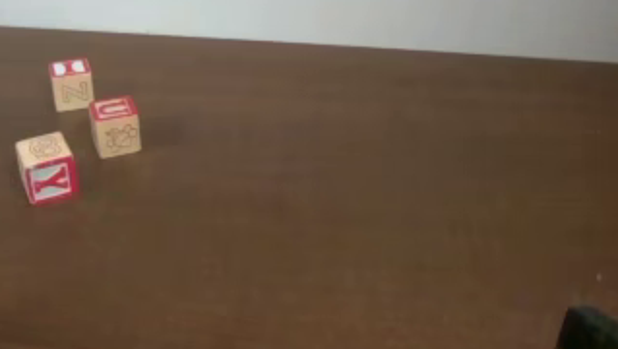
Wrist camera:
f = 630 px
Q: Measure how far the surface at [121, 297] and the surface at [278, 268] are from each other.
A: 3.4 in
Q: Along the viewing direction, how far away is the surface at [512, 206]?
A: 16.9 in
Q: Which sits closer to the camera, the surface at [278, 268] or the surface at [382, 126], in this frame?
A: The surface at [278, 268]
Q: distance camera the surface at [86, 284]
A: 13.4 in
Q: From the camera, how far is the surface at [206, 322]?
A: 12.8 in
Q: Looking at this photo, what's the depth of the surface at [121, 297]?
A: 13.2 in
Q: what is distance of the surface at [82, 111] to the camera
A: 19.0 in
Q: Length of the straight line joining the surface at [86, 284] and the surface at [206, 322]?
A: 2.8 in
